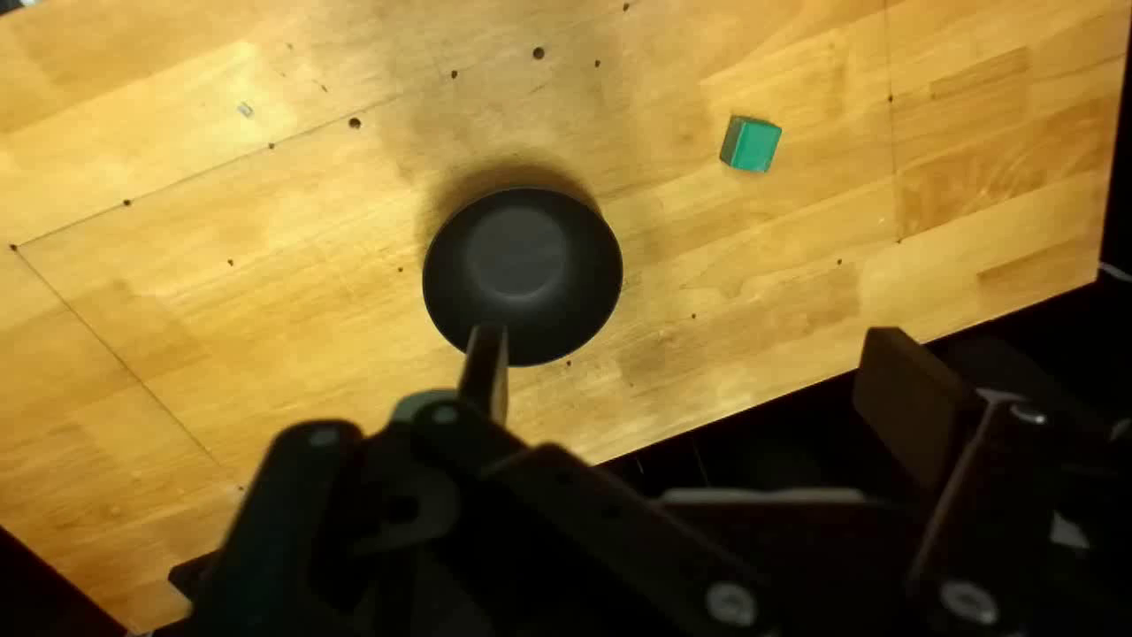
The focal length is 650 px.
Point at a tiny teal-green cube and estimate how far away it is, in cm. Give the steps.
Location: (753, 146)
Edges: (724, 137), (775, 152)
Apparent span = √((775 − 724)² + (152 − 137)²) = 53 px
True span ≈ 4.6 cm
Distance from the camera = focal length × true span ÷ apparent span = 650 × 4.6 ÷ 53 = 56.4 cm
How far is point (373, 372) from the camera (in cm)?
63.4
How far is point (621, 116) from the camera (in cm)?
55.6
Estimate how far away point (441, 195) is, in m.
0.565
